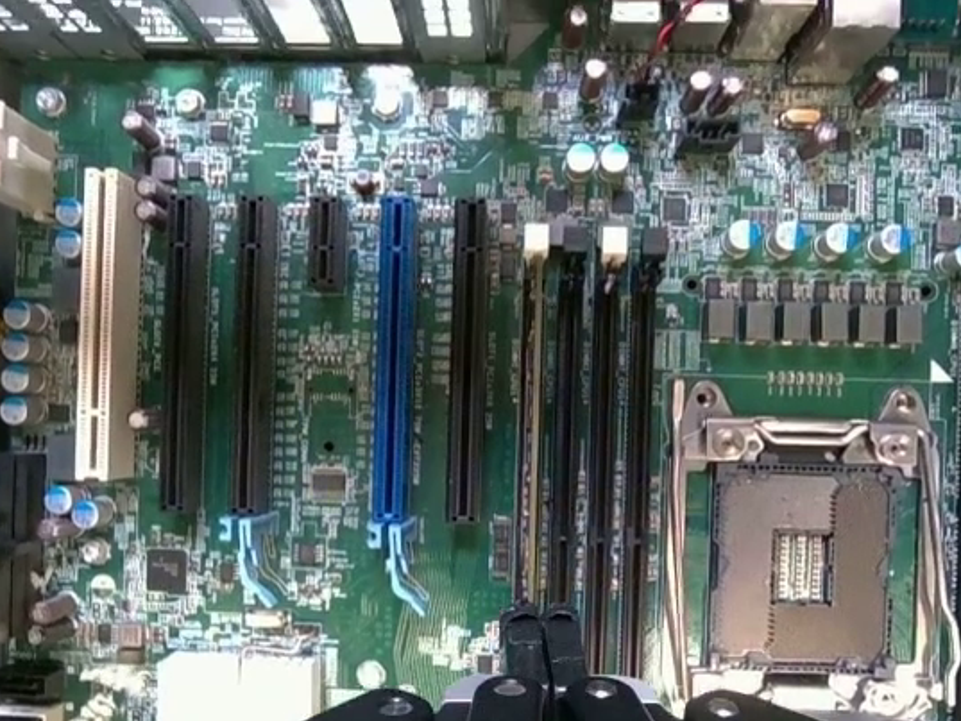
Before I do anything, I need to know how wide the empty processor socket at (802, 553) is. I need it in cm. No need to be exact. Say it as you would aloud. -> Five centimetres.
Guess how far the ram at (534, 446) is from the lens. I need it in cm. No need to be exact. Say it as you would aloud. -> Twenty centimetres.
